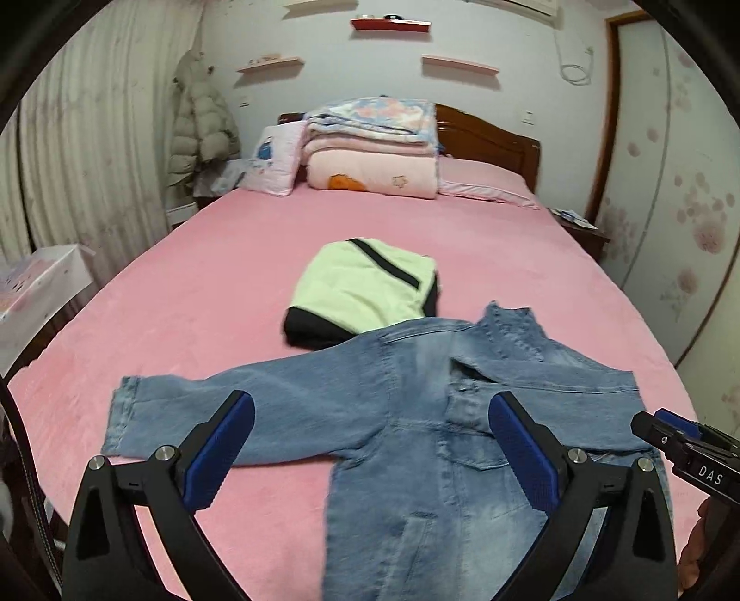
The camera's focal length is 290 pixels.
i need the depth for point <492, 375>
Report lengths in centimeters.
~43.8 cm
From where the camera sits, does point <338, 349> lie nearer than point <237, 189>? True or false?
true
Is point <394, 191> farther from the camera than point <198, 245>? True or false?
true
